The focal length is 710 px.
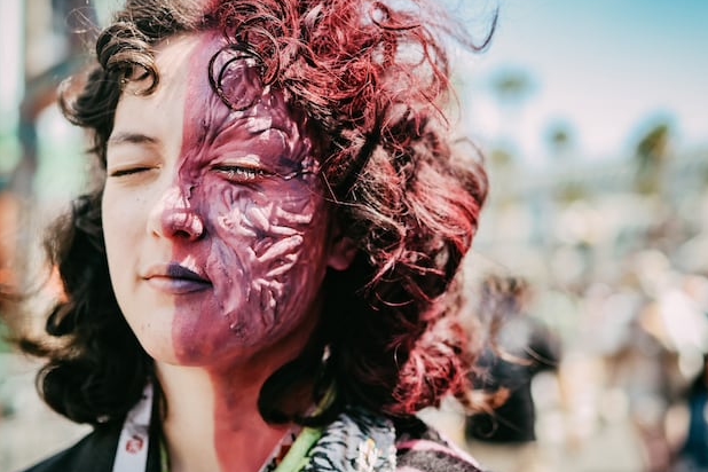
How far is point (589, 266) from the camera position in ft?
130

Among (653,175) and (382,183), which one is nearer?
(382,183)

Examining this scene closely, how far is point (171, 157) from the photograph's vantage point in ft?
3.87

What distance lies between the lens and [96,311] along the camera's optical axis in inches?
58.3

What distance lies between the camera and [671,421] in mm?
5469

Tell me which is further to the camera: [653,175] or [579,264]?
[653,175]

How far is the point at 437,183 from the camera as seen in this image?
1401 millimetres

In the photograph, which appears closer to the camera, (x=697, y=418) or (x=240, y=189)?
(x=240, y=189)

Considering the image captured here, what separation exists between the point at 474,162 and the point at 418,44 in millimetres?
320

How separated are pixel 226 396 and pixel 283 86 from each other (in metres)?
0.57

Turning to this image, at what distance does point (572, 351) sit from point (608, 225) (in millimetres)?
58219

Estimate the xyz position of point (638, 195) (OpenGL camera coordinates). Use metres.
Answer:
(26.62, 3.80, -67.26)

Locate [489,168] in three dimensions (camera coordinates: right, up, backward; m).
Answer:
(0.32, 0.16, -1.66)

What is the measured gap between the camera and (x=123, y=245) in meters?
1.19

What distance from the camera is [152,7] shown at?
4.26 feet

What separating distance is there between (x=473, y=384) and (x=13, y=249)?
4.74ft

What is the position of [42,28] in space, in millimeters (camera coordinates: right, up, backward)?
(-4643, 3105, -10406)

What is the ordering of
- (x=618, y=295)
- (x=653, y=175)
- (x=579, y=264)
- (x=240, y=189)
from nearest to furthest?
(x=240, y=189) < (x=618, y=295) < (x=579, y=264) < (x=653, y=175)

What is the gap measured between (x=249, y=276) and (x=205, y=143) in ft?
0.77

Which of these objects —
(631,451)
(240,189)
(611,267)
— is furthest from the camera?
(611,267)

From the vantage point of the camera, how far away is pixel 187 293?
1.15m

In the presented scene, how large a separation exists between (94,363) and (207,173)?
1.81 ft

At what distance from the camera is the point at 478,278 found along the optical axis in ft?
5.90
